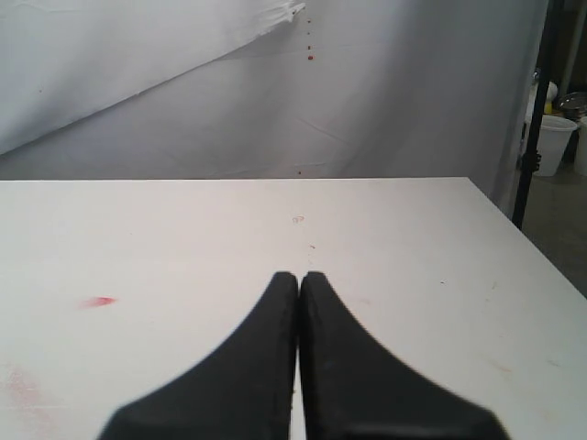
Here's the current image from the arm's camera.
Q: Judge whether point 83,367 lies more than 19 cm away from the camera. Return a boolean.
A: True
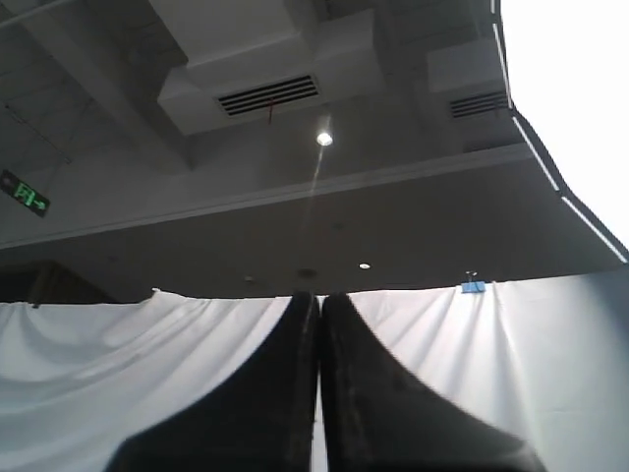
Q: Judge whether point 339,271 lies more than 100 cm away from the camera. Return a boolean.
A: True
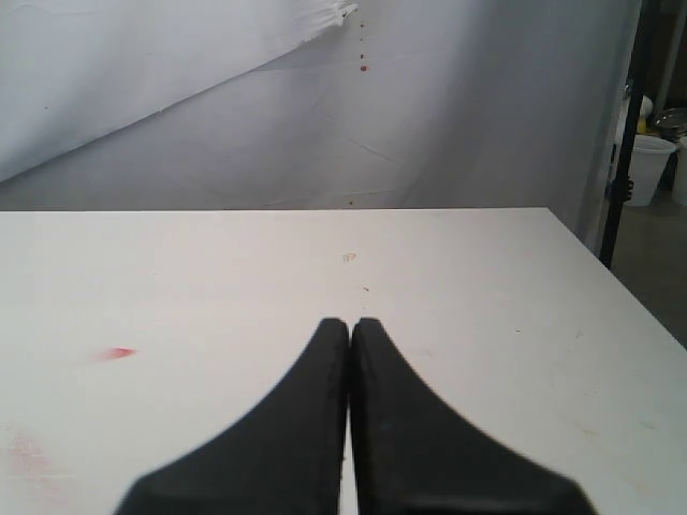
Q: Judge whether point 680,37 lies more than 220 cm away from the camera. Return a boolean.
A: True
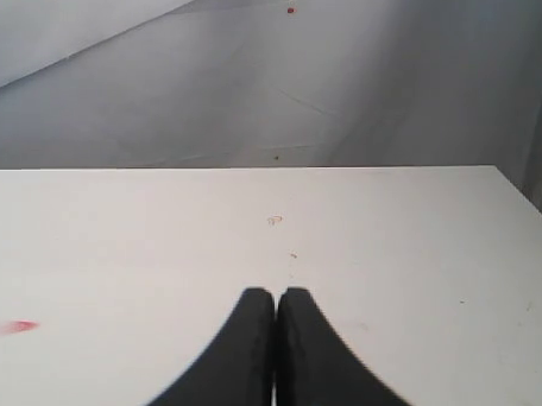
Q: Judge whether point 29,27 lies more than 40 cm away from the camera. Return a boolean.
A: True
